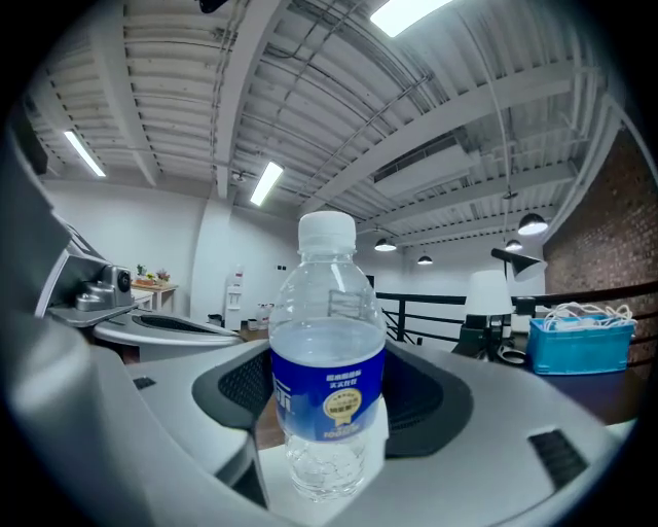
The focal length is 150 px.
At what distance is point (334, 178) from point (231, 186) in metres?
2.117

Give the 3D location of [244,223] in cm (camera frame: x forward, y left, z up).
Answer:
(296.8, 176.3, 80.0)

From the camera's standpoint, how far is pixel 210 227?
98.46 inches

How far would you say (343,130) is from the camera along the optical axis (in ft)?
5.136

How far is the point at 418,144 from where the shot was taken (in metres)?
1.337

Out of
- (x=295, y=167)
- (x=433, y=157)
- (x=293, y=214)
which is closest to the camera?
(x=433, y=157)

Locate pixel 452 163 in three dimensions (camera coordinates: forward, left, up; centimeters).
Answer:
(142.7, -155.2, 123.4)

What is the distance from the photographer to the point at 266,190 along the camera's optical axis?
2048mm

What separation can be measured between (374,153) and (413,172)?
0.588 m

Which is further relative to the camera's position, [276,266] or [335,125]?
[276,266]

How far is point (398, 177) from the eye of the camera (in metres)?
1.942

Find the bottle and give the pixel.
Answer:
(329,387)

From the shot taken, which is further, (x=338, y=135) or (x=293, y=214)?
(x=293, y=214)

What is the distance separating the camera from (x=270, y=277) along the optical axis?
321.0 cm

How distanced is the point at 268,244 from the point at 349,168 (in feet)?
7.224

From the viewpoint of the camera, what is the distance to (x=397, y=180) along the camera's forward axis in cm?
200.1

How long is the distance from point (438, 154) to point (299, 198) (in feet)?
8.674

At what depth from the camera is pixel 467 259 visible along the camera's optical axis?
11.786 feet
